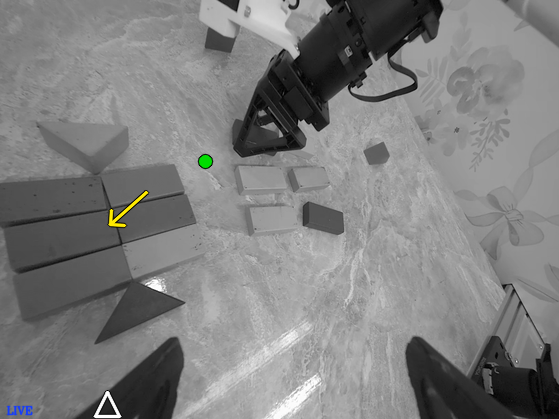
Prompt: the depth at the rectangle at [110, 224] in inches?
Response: About 7.9 in.

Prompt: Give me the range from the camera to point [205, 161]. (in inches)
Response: About 10.9 in.

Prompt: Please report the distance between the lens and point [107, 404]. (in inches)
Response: About 2.6 in.

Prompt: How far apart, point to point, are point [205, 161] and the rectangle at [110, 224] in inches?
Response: About 4.4 in.

